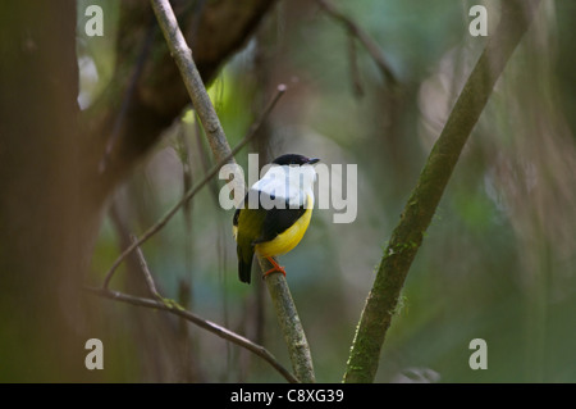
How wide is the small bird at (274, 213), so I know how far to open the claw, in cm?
around 5.2 cm
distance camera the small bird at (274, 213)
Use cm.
around 73.4 cm
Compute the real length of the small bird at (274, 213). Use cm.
around 10.5 cm
